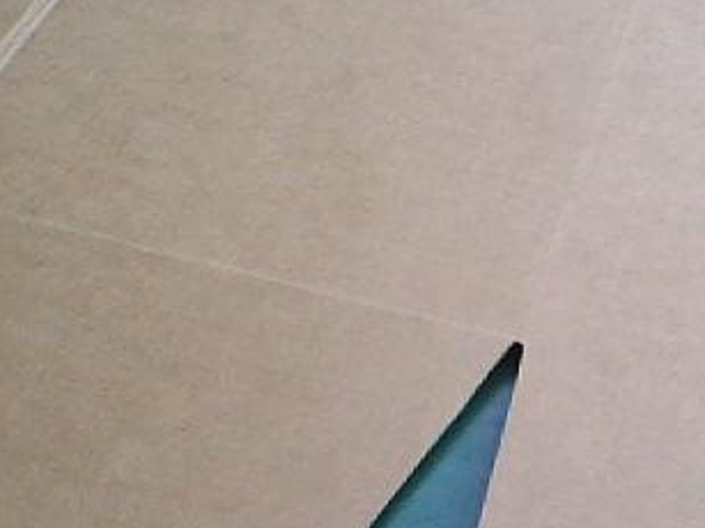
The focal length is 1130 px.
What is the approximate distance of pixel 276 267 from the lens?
0.30 m

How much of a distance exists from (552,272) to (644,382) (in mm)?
40

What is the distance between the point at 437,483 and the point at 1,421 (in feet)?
0.34

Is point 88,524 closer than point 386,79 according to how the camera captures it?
Yes

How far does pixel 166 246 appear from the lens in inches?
12.10

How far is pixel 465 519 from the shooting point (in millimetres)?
258

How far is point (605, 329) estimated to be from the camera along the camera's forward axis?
0.950 ft

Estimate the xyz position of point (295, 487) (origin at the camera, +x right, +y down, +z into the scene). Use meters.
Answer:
(-0.013, 0.052, 0.262)

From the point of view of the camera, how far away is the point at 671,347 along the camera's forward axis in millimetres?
286

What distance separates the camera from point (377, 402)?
0.907 ft

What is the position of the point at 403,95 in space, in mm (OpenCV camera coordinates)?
(15, -51, 343)

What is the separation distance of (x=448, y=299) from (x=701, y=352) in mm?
66

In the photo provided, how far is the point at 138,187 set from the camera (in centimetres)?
32.1

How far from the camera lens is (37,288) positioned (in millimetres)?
299

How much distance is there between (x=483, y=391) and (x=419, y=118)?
0.10 m

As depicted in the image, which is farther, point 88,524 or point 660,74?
point 660,74

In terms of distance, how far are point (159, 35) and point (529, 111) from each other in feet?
0.38

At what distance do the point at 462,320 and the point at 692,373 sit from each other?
0.06 m

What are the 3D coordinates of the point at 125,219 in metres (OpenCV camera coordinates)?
(-0.061, -0.012, 0.313)

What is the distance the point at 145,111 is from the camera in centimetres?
33.9
